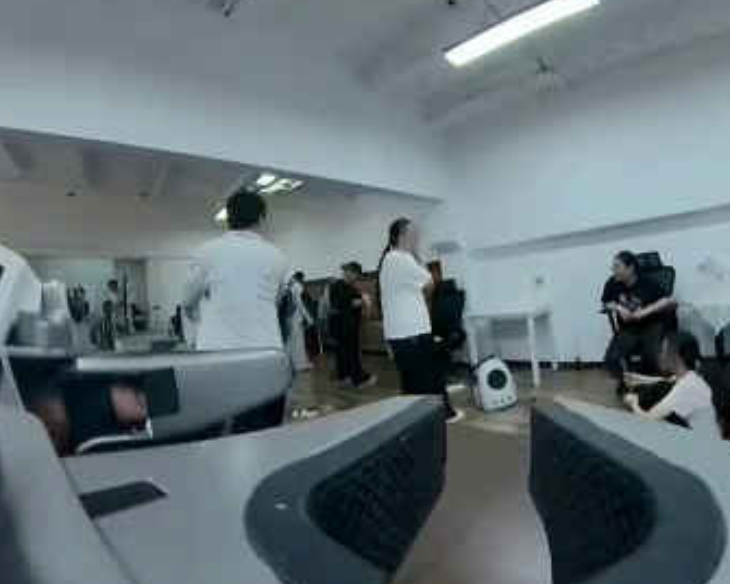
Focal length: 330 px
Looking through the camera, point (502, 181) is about 3.57 metres away.
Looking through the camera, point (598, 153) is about 2.59 metres away.
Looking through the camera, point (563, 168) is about 2.93 metres away.
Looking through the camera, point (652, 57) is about 1.90 metres away.
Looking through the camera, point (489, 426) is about 2.48 metres away.
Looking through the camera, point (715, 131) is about 1.60 metres away.
